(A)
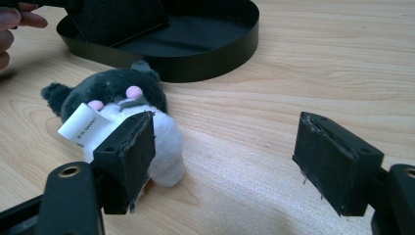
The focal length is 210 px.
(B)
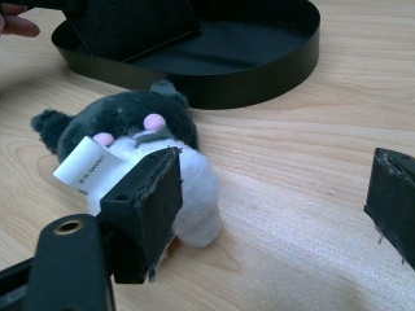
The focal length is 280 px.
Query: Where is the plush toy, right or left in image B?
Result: Left
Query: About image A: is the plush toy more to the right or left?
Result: Left
